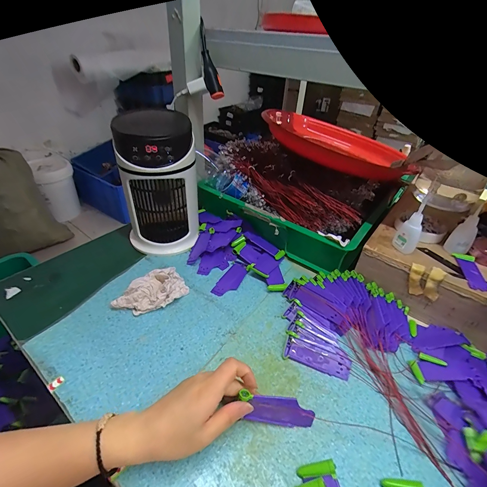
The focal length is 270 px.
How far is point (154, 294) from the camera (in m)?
0.429
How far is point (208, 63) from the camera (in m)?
0.456
